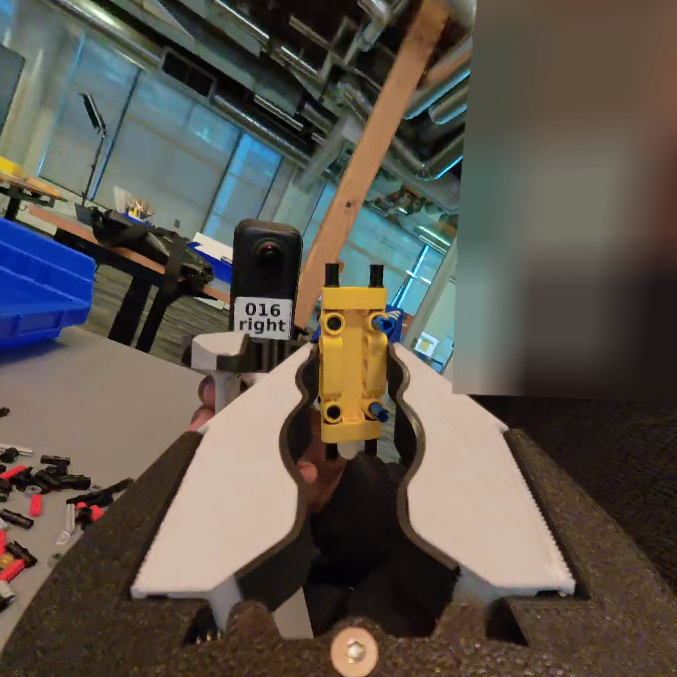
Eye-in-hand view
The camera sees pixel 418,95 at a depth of 3.10 meters.
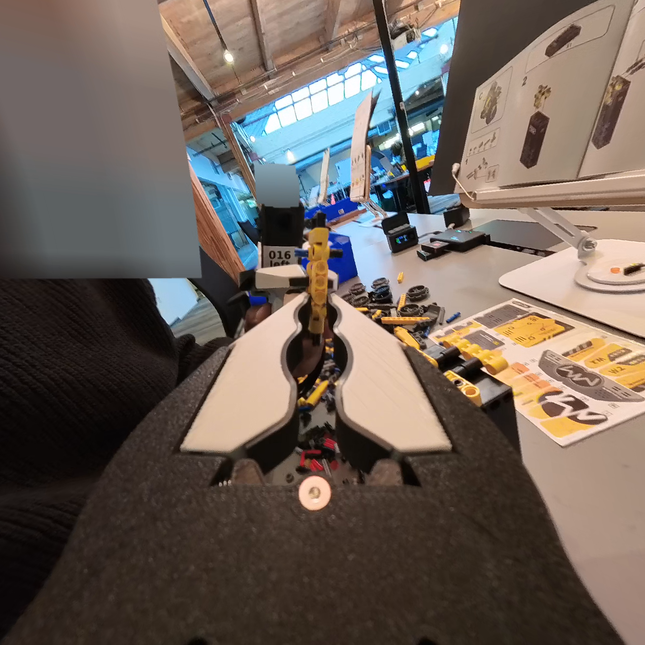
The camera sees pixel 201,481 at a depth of 0.06 meters.
